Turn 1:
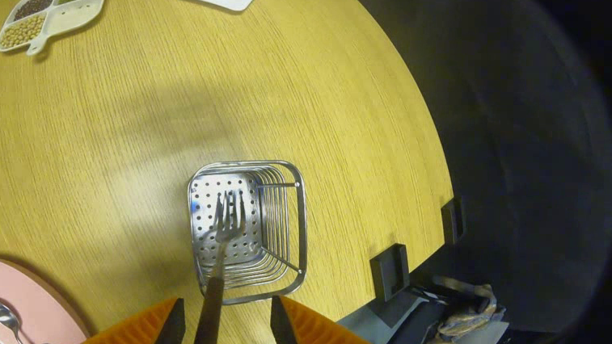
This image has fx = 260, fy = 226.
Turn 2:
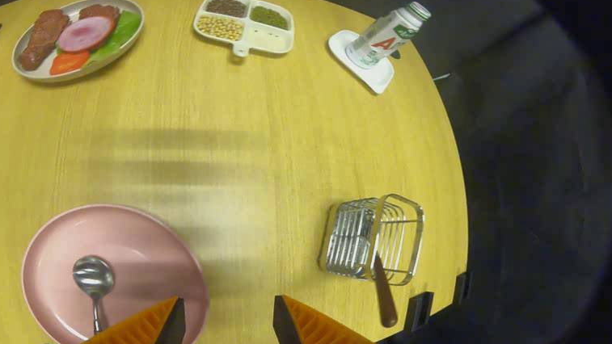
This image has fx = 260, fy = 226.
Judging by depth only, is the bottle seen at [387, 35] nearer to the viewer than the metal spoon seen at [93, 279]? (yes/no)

No

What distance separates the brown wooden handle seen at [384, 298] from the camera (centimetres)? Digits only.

18.8

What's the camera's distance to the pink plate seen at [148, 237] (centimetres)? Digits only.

20.8

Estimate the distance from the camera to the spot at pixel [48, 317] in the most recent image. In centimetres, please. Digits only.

11.8

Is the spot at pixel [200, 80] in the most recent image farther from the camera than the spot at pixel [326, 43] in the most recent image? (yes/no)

No

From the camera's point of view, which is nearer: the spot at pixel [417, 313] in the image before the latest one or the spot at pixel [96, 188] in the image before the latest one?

spot at pixel [96, 188] in the image before the latest one

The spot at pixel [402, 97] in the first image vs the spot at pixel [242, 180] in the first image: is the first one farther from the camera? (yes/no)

Yes

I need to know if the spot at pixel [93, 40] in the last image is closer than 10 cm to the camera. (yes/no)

No

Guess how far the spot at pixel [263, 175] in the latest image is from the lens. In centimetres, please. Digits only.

30.6

